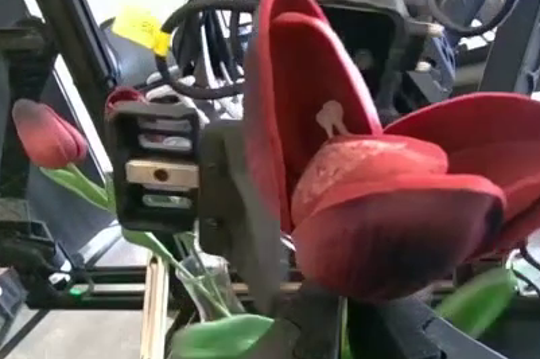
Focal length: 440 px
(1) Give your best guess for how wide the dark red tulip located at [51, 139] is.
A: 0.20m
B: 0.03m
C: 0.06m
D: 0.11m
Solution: B
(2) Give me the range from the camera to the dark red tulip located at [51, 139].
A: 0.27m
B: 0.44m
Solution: A
